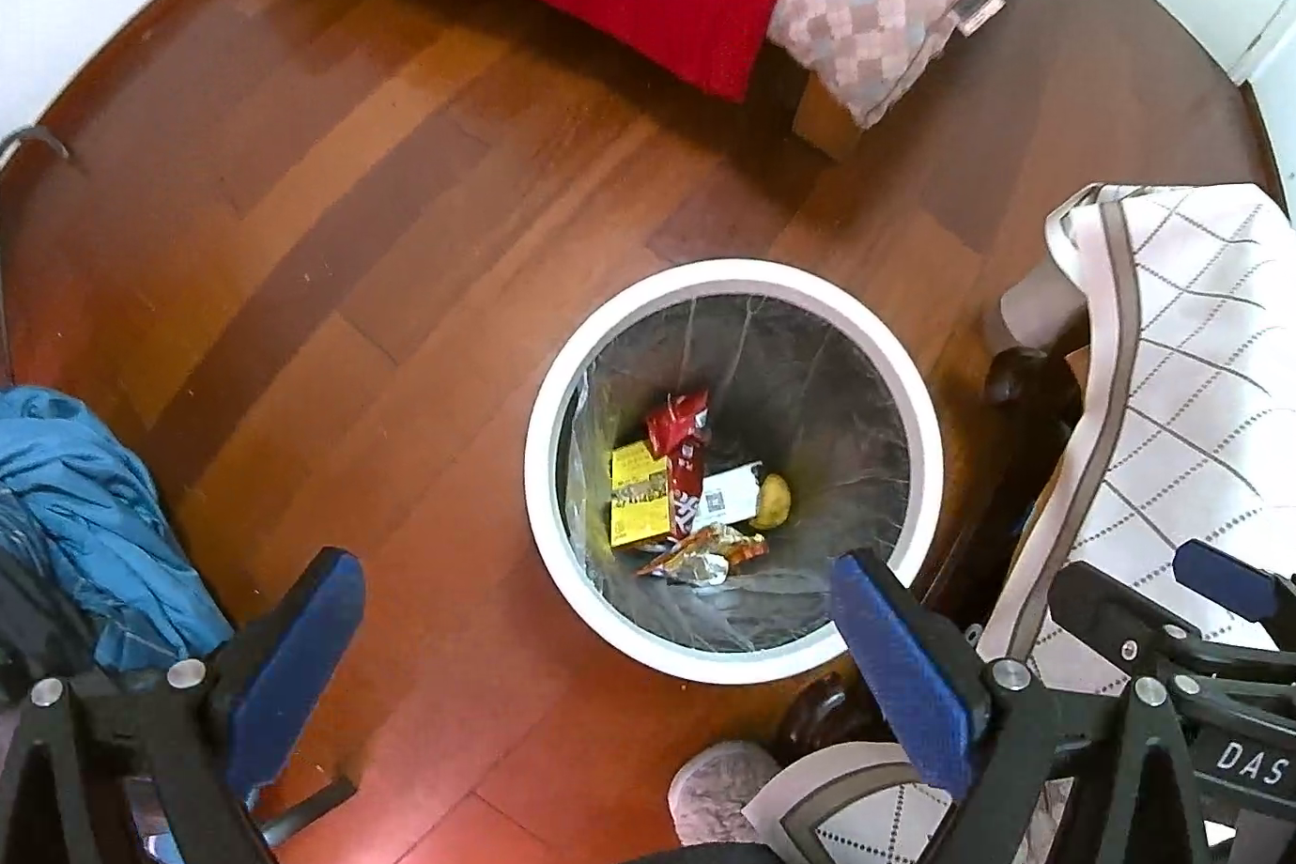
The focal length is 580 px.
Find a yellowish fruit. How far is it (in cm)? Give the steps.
Location: (776, 501)
Opposite edges: (764, 530), (783, 477)
Apparent span = sqrt((783 - 764)^2 + (530 - 477)^2) = 56 px
Real span ≈ 4.9 cm
Distance = focal length * real span / apparent span = 580 * 4.9 / 56 = 50.8 cm
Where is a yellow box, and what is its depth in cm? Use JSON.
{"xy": [638, 500], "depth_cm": 46.6}
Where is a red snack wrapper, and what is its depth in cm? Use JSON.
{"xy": [685, 443], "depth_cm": 49.7}
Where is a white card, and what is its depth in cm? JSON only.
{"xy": [727, 495], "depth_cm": 49.1}
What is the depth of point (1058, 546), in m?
0.28
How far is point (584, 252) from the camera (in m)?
0.64
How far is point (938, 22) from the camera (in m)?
0.36
